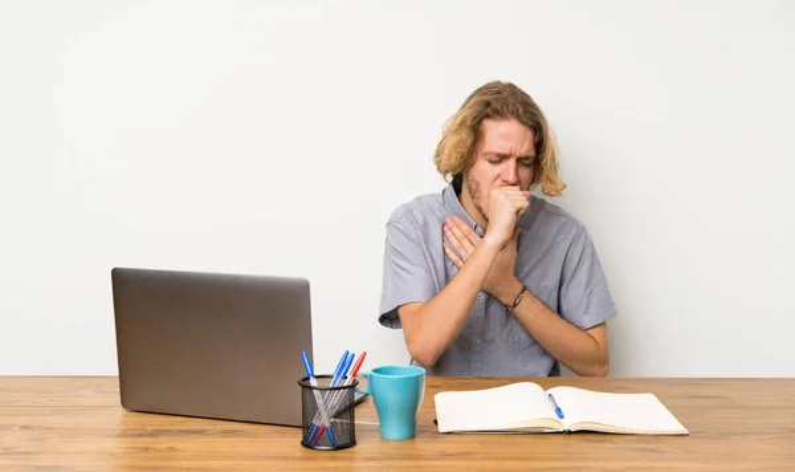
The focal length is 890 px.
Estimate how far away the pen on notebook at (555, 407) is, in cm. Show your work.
Edge pixels: (549, 393), (562, 419)
Physical size ≈ 4.9 cm
Size in the image = √((562 - 549)² + (419 - 393)²) = 29 px
Depth = focal length × physical size / size in the image = 890 × 4.9 / 29 = 150.4 cm
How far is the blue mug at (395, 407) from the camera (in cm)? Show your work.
Edge pixels: (391, 365), (391, 440)
Physical size ≈ 11.5 cm
Size in the image = 440 - 365 = 75 px
Depth = focal length × physical size / size in the image = 890 × 11.5 / 75 = 136.5 cm
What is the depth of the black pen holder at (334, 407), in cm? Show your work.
Edge pixels: (327, 374), (327, 450)
Physical size ≈ 11.3 cm
Size in the image = 450 - 374 = 76 px
Depth = focal length × physical size / size in the image = 890 × 11.3 / 76 = 132.3 cm
